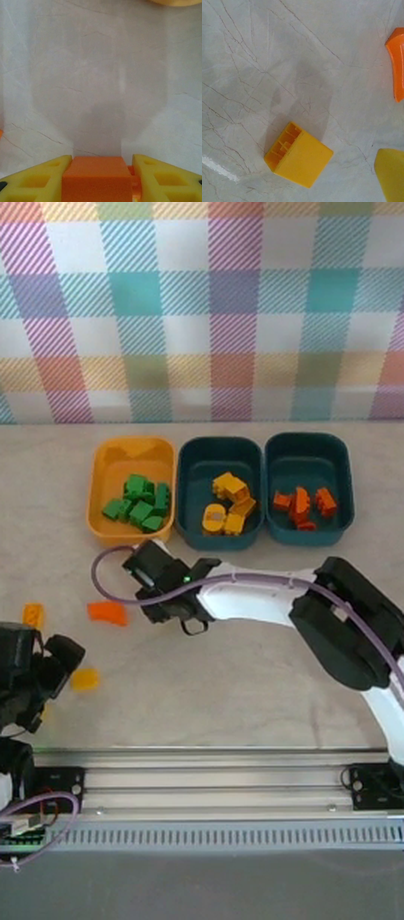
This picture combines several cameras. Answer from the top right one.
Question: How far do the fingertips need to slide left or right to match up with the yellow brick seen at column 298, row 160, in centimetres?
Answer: About 1 centimetre to the right, I think.

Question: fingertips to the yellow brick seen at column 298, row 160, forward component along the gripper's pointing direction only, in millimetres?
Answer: Around 17 millimetres to go.

